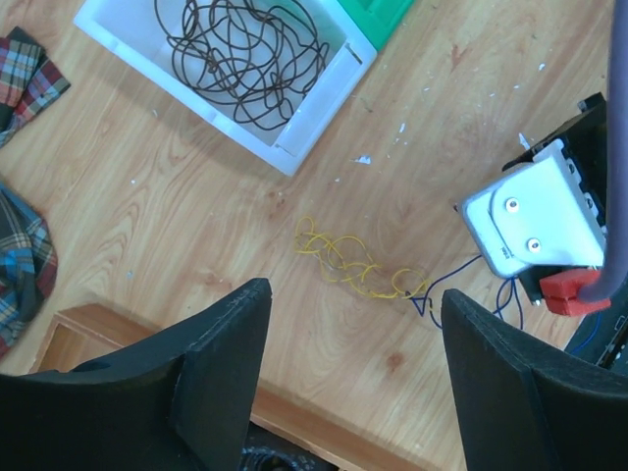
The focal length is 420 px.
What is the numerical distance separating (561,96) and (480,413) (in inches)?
12.93

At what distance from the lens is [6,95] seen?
1.318 feet

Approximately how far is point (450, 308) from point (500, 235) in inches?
2.51

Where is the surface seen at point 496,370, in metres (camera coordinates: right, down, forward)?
(0.039, 0.029, 0.086)

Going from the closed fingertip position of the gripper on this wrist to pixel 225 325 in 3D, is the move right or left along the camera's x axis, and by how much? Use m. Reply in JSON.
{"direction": "left", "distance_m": 0.036}

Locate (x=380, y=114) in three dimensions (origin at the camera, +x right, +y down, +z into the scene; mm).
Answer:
(57, -103, 358)

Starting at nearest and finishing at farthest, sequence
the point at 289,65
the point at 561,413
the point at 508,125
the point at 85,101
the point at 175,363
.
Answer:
the point at 561,413 < the point at 175,363 < the point at 508,125 < the point at 289,65 < the point at 85,101

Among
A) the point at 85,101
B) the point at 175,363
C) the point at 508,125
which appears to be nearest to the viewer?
the point at 175,363

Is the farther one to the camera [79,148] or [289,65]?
[79,148]

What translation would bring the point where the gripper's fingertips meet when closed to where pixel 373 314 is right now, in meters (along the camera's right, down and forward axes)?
(0.037, 0.047, 0.211)

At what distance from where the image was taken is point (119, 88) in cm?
39.8

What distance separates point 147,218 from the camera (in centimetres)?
39.4

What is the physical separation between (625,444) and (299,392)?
34.4 centimetres

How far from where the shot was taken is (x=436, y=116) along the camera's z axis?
1.148 ft

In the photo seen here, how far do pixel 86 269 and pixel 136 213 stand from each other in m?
0.070

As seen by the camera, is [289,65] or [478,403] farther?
[289,65]

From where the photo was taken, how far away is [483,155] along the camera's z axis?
343 mm

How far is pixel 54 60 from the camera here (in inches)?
16.10

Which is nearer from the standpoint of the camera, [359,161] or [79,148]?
[359,161]

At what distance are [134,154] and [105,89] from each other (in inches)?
2.57

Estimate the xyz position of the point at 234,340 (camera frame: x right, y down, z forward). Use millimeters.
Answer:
(-20, 27, 111)

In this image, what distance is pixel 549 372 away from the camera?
0.070 meters

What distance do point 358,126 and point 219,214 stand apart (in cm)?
14.4

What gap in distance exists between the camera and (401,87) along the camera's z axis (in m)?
0.355

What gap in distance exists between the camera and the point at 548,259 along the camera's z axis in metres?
0.169

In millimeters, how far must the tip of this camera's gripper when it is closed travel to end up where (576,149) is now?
141

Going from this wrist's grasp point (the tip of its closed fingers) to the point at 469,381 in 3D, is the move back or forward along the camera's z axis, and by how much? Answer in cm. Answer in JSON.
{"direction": "back", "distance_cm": 4.2}
